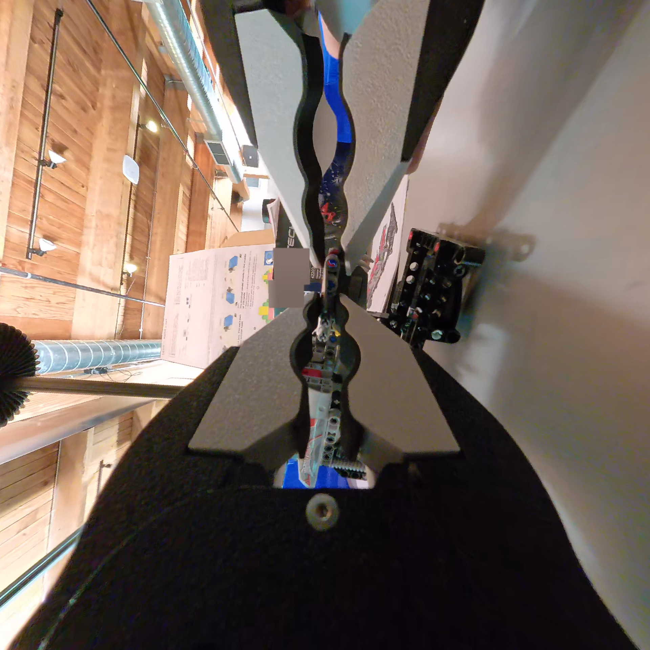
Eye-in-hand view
Please tell me the depth of pixel column 496, row 115 as seen from the camera.

About 0.12 meters.

What depth does the camera see the white table located at column 562, row 211 at?

About 0.09 meters.

Who's closer to the camera, pixel column 207, row 2 or pixel column 34, row 539?

Pixel column 207, row 2.

Can you tell me whether pixel column 620, row 90 or pixel column 0, row 489 is closer to the camera?

Pixel column 620, row 90.

I want to know how far pixel column 156, row 403 is from the camera.

About 4.48 meters.

